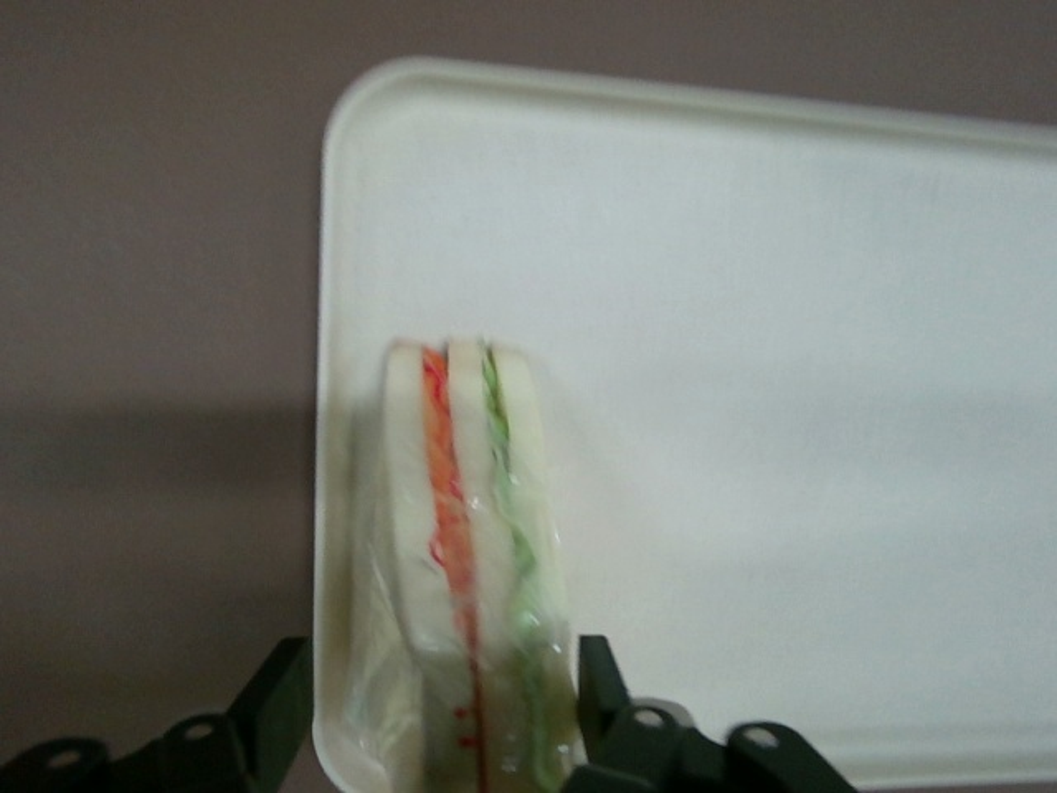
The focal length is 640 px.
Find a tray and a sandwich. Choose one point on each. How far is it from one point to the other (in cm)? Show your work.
Tray: pixel (795, 332), depth: about 25.0 cm
Sandwich: pixel (471, 579), depth: about 16.0 cm
Difference across the image: about 13.8 cm
Depth difference = 25.0 - 16.0 = 9.0 cm
Distance = sqrt(difference across the image^2 + depth difference^2) = sqrt(13.8^2 + 9.0^2) = 16.5 cm
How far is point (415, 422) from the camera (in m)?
0.192
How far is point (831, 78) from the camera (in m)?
0.245
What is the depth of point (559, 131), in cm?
23.2
